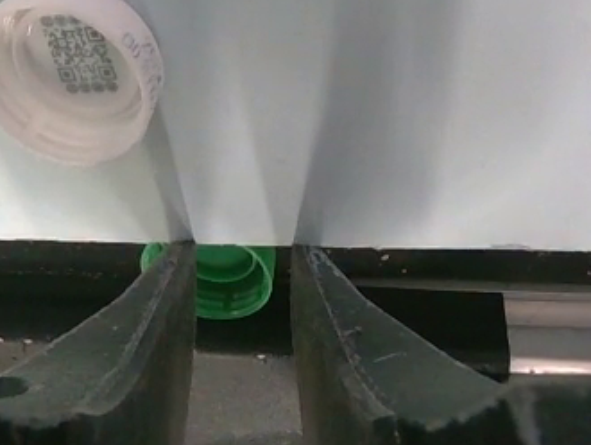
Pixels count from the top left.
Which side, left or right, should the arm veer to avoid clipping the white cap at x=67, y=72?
right

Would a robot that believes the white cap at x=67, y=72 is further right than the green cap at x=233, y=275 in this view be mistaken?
yes

